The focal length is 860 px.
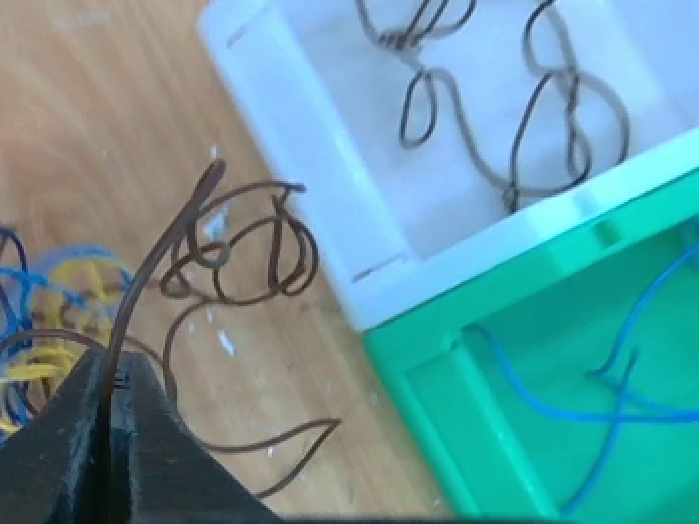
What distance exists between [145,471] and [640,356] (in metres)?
0.278

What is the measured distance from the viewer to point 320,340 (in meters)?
0.304

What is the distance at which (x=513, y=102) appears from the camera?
1.139 ft

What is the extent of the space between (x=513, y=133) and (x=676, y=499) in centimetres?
14.1

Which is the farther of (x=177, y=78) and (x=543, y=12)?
(x=543, y=12)

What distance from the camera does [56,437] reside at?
9.7cm

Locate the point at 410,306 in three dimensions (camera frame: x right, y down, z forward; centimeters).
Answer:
(1.7, 1.3, 26.9)

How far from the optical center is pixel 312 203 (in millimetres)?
279

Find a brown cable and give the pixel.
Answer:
(159, 253)

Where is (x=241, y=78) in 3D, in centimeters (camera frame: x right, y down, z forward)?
(-3.6, -6.1, 28.3)

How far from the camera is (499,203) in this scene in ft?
1.096

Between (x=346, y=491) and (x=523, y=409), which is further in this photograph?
(x=523, y=409)

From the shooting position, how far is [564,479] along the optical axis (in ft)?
1.039

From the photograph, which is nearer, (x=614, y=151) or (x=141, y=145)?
(x=141, y=145)

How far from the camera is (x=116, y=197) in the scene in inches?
11.57

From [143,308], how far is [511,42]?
178mm

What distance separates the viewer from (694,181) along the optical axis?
266 mm
